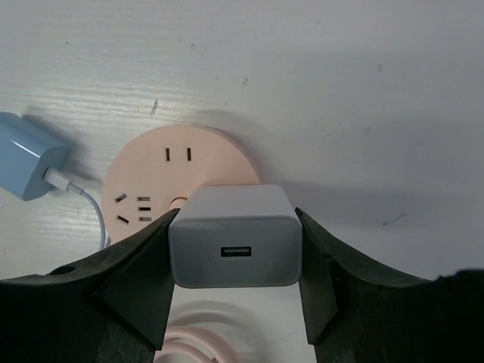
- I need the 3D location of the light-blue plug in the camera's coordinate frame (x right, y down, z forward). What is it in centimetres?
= [-13.2, -1.8, 17.8]
